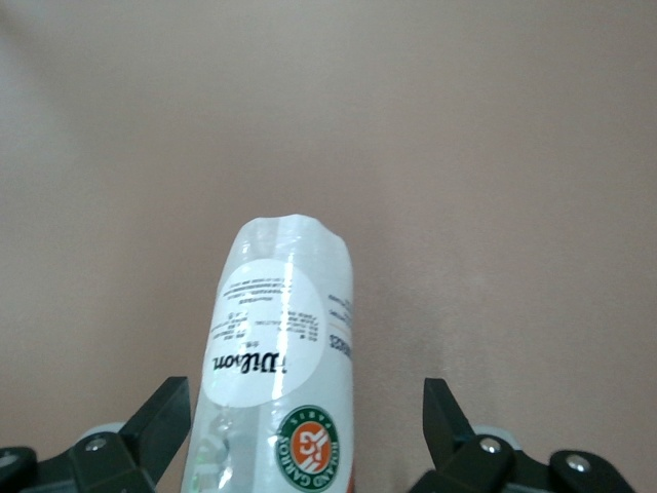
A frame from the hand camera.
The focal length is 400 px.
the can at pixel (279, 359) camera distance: 6.9 in
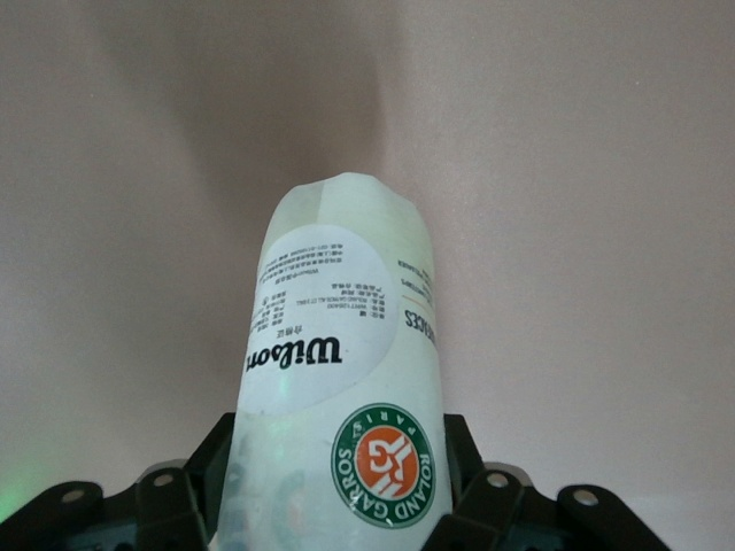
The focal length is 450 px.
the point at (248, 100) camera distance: 9.5 in
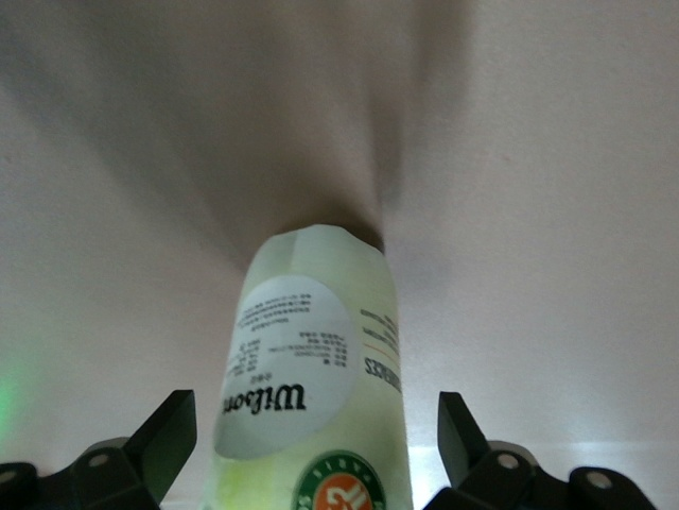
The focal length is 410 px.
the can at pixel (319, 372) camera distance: 5.3 in
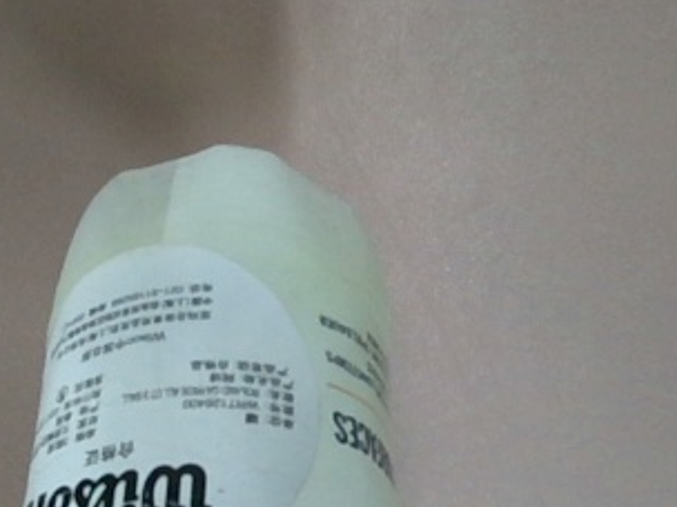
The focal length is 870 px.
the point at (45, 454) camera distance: 5.9 in
